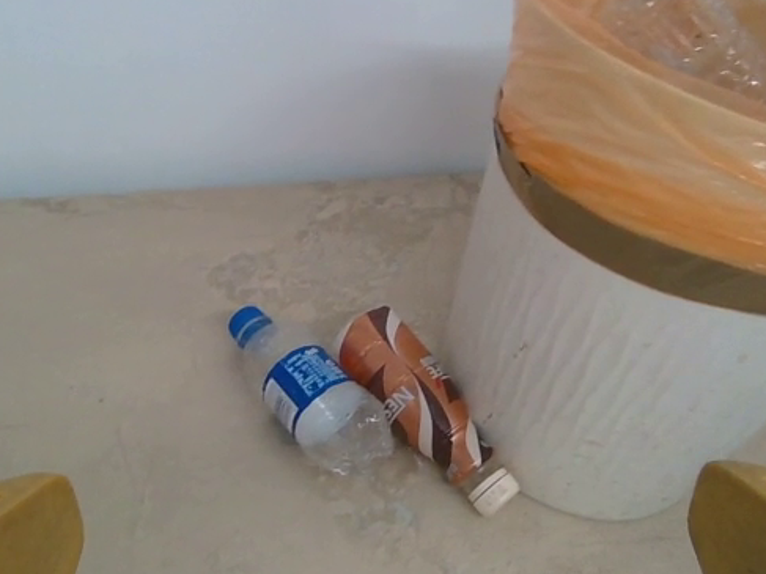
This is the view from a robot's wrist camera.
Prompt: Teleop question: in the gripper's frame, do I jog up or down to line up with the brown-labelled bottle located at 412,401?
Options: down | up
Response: down

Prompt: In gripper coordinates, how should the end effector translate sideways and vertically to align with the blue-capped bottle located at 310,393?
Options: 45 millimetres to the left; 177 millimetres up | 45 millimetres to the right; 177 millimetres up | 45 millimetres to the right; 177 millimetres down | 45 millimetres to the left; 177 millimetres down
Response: 45 millimetres to the left; 177 millimetres down

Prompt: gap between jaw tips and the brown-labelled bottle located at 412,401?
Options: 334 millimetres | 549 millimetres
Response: 334 millimetres

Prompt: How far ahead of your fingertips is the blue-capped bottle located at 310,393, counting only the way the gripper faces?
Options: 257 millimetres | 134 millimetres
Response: 257 millimetres

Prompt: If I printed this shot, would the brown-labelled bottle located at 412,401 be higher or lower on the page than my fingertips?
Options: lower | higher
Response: higher

